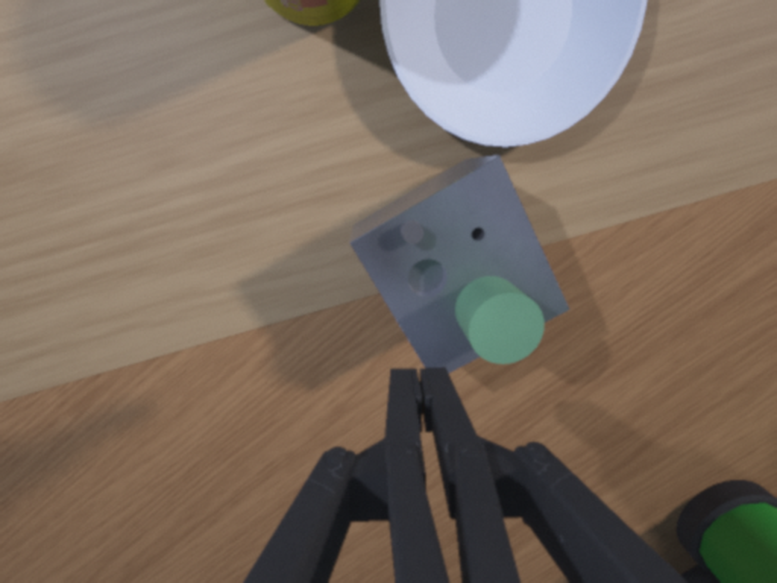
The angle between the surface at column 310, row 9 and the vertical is 0°.
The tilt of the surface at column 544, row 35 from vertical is 90°.
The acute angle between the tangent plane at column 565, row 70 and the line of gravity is 61°.
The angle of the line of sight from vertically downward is 17°.
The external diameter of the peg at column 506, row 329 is 0.04 m.
